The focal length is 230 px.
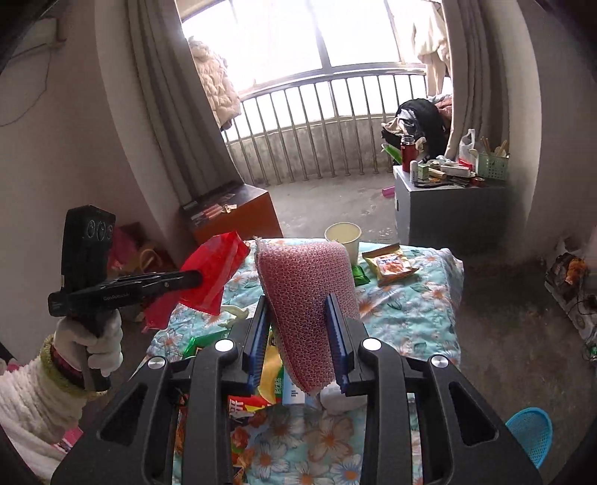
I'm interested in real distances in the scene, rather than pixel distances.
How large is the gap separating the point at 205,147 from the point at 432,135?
140.9cm

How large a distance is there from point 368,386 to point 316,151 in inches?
92.36

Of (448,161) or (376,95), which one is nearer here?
(448,161)

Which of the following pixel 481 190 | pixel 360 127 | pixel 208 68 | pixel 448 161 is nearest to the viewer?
pixel 481 190

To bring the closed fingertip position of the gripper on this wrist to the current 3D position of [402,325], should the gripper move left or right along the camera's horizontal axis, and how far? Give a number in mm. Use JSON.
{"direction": "right", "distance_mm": 176}

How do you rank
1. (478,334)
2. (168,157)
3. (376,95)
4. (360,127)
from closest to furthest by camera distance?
1. (478,334)
2. (168,157)
3. (376,95)
4. (360,127)

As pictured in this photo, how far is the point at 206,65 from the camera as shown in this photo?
1355 mm

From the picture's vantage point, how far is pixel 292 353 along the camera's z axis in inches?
4.11

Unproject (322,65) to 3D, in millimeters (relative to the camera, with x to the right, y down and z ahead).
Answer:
(251, -1730, 1691)

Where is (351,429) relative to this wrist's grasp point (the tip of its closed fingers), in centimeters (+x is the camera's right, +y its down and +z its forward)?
(7.4, 21.1, 10.2)

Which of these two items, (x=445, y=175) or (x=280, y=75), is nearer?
(x=445, y=175)

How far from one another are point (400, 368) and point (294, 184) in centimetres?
237.2

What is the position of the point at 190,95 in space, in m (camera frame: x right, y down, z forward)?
(-0.612, -0.877, 1.018)

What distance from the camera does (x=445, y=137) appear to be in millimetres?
1082

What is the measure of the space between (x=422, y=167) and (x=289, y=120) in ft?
5.133

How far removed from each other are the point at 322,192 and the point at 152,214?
1417mm

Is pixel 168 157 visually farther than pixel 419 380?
Yes

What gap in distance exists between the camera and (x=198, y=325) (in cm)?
44.3

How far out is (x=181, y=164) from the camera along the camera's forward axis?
129.3 cm

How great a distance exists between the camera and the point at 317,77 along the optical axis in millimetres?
1677

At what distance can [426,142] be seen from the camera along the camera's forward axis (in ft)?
3.605

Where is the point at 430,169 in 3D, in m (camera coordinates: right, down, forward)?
(0.642, -0.368, 0.920)

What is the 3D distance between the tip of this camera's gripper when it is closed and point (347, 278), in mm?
34

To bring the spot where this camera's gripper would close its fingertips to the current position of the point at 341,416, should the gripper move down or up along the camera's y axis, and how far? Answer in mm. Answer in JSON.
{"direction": "down", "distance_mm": 200}

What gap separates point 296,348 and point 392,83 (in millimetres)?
2280

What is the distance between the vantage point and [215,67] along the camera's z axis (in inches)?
56.90

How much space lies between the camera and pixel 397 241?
4.107 feet
